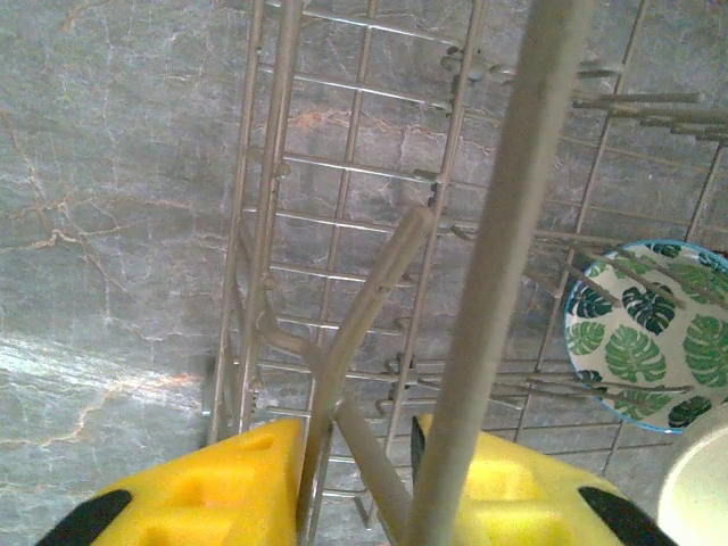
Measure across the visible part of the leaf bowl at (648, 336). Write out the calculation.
True span: about 12.2 cm
Edge pixels: (645, 241), (645, 427)
Span in pixels = 427 - 241 = 186 px
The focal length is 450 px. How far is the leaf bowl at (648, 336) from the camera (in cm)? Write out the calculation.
Distance = focal length * true span / span in pixels = 450 * 12.2 / 186 = 29.5 cm
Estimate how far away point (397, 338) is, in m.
0.32
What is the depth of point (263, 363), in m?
0.28
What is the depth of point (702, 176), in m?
0.37
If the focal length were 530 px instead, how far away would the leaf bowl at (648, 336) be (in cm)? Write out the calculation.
Distance = focal length * true span / span in pixels = 530 * 12.2 / 186 = 34.8 cm
